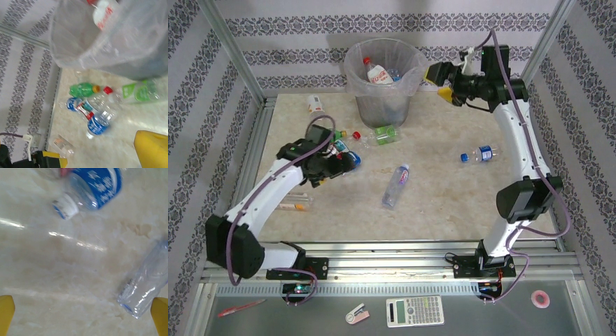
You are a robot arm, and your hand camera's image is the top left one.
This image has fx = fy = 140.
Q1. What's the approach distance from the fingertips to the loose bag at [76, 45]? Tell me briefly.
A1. The approach depth from the fingertips to the loose bag at [76, 45] is about 34.6 centimeters.

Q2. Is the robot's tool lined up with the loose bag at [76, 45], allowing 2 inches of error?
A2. yep

